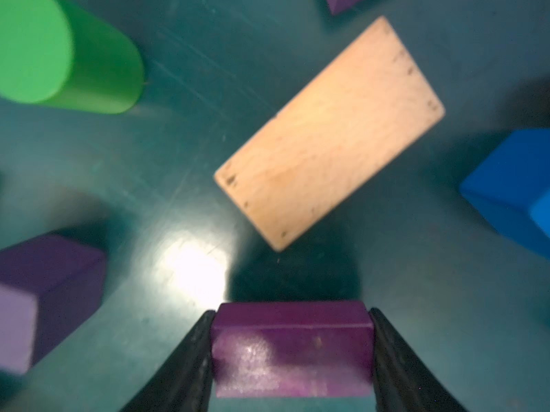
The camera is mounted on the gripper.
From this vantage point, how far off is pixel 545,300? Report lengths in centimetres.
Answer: around 9.4 centimetres
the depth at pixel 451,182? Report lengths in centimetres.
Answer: around 8.7 centimetres
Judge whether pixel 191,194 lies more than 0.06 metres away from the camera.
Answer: yes
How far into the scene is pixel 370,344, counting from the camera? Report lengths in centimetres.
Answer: around 7.7 centimetres
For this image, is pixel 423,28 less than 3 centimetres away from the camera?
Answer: no
